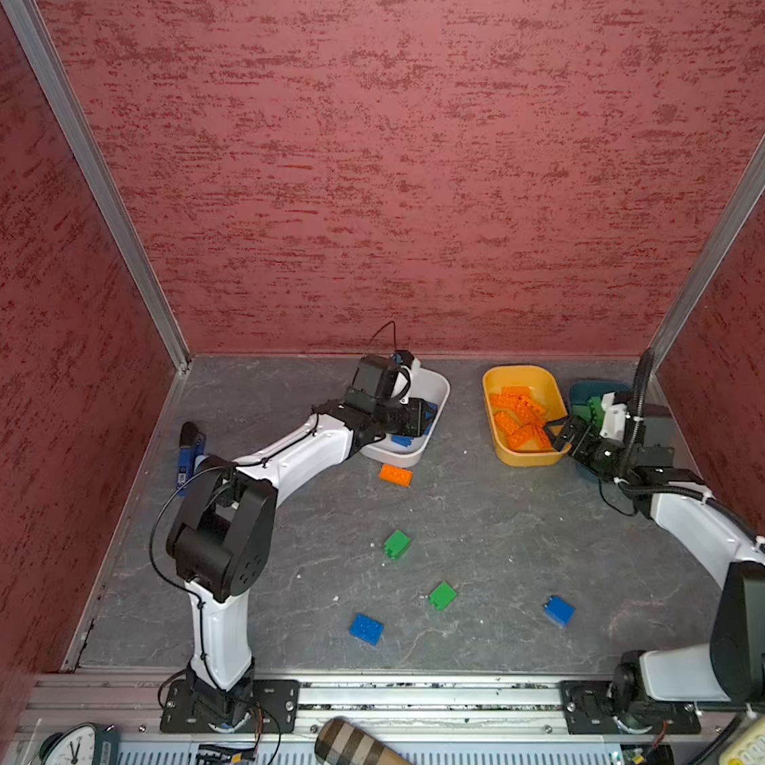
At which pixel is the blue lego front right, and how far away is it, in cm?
(559, 609), 85.6 cm
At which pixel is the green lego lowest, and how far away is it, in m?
(444, 595), 0.859 m
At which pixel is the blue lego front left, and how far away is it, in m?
(367, 628), 0.813 m
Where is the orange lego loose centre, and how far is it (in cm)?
(522, 405), 112.0 cm
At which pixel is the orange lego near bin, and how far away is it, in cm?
(523, 393), 115.2 cm
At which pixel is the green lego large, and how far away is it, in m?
(396, 542), 0.904 m
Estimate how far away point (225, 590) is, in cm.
51.2
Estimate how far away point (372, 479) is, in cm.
102.2
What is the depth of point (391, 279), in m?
1.087
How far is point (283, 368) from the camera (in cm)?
122.1
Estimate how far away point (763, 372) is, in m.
0.904
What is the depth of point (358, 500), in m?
0.987
